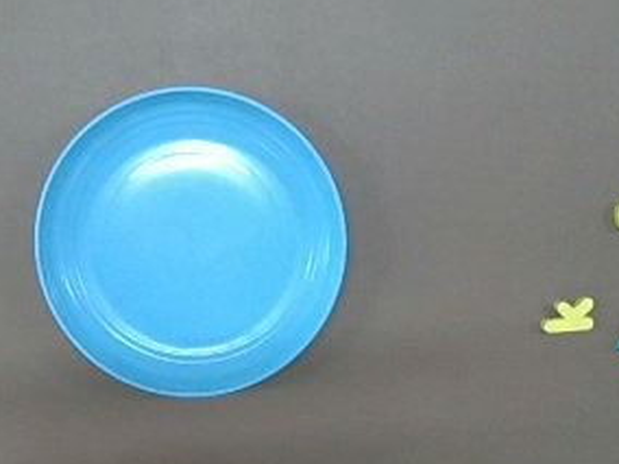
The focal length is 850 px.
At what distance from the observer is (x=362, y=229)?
1.857 feet

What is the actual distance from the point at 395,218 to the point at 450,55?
4.35 inches

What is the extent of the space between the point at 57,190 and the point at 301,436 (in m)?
0.231

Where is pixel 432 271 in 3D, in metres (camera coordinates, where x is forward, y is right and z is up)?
(0.573, 0.081, -0.027)

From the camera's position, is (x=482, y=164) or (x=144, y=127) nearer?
(x=144, y=127)

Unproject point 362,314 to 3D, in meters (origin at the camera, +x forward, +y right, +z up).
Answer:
(0.570, 0.035, -0.056)

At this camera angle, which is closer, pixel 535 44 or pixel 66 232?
pixel 66 232

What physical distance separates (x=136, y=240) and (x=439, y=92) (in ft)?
0.718

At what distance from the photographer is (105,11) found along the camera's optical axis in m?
0.538

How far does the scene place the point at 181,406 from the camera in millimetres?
562

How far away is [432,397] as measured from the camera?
579 mm

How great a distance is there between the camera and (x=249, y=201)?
1.802ft

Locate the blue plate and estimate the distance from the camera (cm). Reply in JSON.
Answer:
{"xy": [192, 240], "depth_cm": 54.8}

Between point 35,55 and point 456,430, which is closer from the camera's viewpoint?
point 35,55

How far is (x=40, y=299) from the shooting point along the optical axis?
0.547 metres

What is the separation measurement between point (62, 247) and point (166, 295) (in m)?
0.074

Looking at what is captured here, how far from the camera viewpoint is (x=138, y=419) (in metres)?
0.559

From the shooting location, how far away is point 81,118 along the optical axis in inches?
21.32
